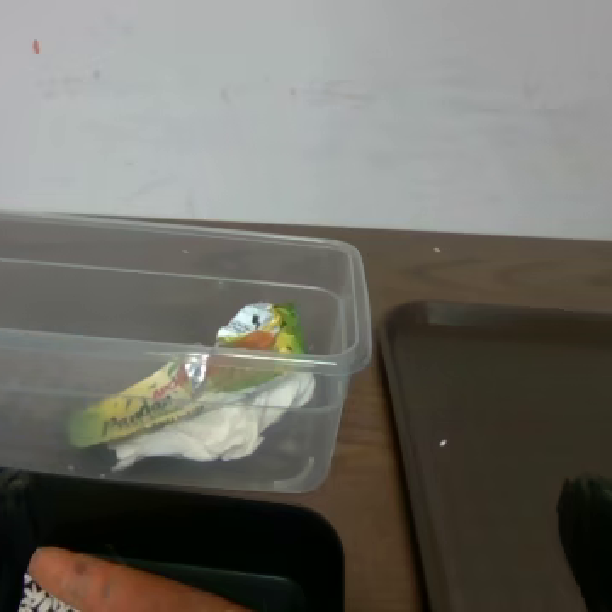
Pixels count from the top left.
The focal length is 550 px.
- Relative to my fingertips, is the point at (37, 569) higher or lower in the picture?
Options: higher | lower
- lower
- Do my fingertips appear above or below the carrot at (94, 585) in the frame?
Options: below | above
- above
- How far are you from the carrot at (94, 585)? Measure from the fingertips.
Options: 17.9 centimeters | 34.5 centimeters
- 17.9 centimeters
